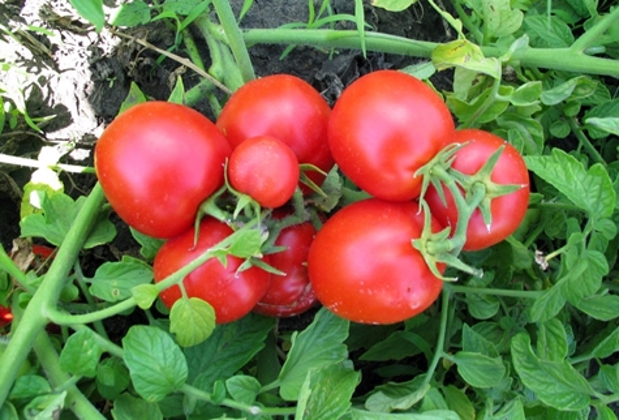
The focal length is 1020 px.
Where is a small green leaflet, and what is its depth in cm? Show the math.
Location: (64, 221)
Edge pixels: (24, 218), (115, 230)
Span in the image = √((115 - 24)² + (230 - 218)²) = 92 px
Actual span ≈ 4.9 cm
Depth = focal length · actual span / span in the image = 1020 · 4.9 / 92 = 54.3 cm
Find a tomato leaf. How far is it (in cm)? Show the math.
Location: (313, 351)
Edge pixels: (280, 394), (339, 317)
Span in the image = √((339 - 280)² + (394 - 317)²) = 97 px
Actual span ≈ 5.0 cm
Depth = focal length · actual span / span in the image = 1020 · 5.0 / 97 = 52.6 cm
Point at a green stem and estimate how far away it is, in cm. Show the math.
Location: (439, 335)
Edge pixels: (429, 382), (446, 283)
Span in the image = √((446 - 429)² + (382 - 283)²) = 100 px
Actual span ≈ 5.5 cm
Depth = focal length · actual span / span in the image = 1020 · 5.5 / 100 = 56.1 cm
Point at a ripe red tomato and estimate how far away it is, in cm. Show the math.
Location: (160, 166)
Edge pixels: (133, 227), (187, 107)
Span in the image = √((187 - 133)² + (227 - 107)²) = 132 px
Actual span ≈ 6.3 cm
Depth = focal length · actual span / span in the image = 1020 · 6.3 / 132 = 48.7 cm
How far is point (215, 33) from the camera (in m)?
0.599
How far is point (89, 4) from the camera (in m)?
0.410
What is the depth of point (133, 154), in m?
0.486
